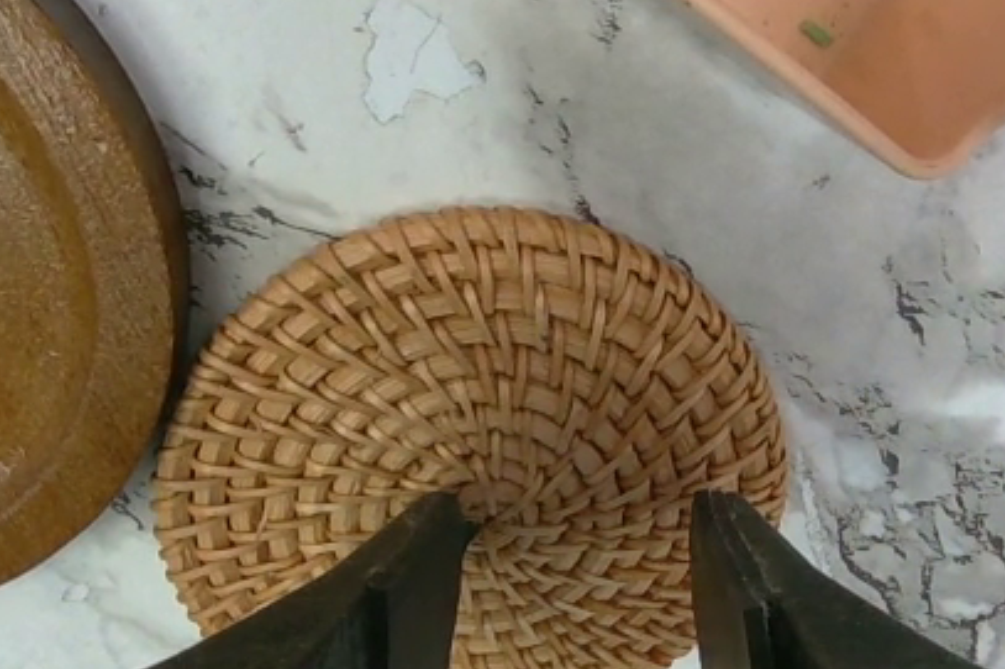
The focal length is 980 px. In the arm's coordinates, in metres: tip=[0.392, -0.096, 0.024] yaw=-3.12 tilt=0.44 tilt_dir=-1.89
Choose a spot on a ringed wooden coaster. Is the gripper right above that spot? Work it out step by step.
Ringed wooden coaster: pixel (1, 203)
Where the gripper would land: (568, 489)
Offset right in the image ≈ -0.070 m
Offset up in the image ≈ 0.051 m
Image right, in the arm's axes = (cos(yaw), sin(yaw)) = (cos(-3.12), sin(-3.12)) = (-1.000, -0.022)
Image up, in the arm's axes = (-sin(yaw), cos(yaw)) = (0.022, -1.000)
Move = offset right × image right + offset up × image up = -0.070 × (-1.000, -0.022) + 0.051 × (0.022, -1.000) = (0.071, -0.049) m
Target = tip + move = (0.392, -0.096) + (0.071, -0.049) = (0.463, -0.145) m
Distance to move = √(0.071² + (-0.049)²) = 0.086 m
Lined up (within 0.02 m)? 0.086 ≥ 0.02, so no
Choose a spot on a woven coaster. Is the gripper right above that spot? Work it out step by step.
Woven coaster: pixel (517, 359)
Where the gripper would land: (568, 489)
Offset right in the image ≈ -0.008 m
Offset up in the image ≈ 0.023 m
Image right, in the arm's axes = (cos(yaw), sin(yaw)) = (cos(-3.12), sin(-3.12)) = (-1.000, -0.022)
Image up, in the arm's axes = (-sin(yaw), cos(yaw)) = (0.022, -1.000)
Move = offset right × image right + offset up × image up = -0.008 × (-1.000, -0.022) + 0.023 × (0.022, -1.000) = (0.009, -0.023) m
Target = tip + move = (0.392, -0.096) + (0.009, -0.023) = (0.401, -0.119) m
Distance to move = √(0.009² + (-0.023)²) = 0.025 m
Lined up (within 0.02 m)? 0.025 ≥ 0.02, so no
